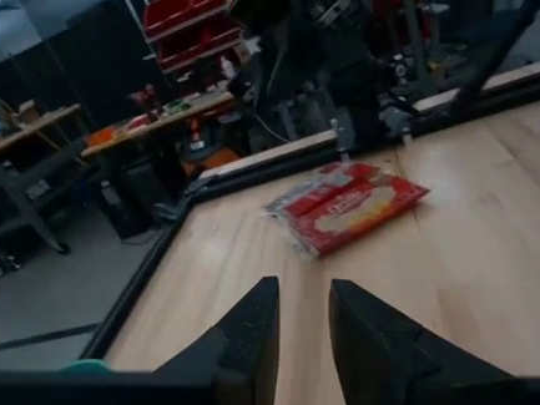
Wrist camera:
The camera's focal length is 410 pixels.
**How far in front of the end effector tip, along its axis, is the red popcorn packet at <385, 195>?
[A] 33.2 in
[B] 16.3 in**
[B]

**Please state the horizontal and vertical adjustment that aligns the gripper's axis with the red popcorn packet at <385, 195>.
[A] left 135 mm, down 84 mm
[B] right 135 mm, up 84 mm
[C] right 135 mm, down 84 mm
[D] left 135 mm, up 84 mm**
[C]

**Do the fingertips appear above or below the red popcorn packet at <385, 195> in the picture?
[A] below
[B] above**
[A]

